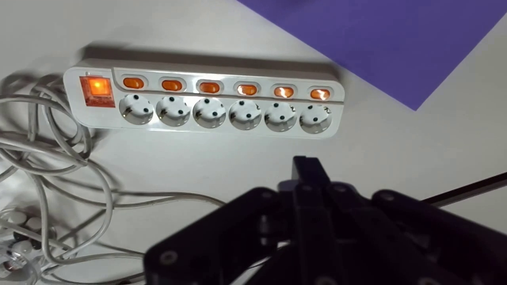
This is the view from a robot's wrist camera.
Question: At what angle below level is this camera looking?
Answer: 60°.

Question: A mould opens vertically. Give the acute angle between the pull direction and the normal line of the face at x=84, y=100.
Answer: 2°.

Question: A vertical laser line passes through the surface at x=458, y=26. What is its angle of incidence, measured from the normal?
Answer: 2°.

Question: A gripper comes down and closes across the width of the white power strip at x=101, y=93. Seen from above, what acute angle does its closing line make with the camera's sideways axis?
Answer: 84°.

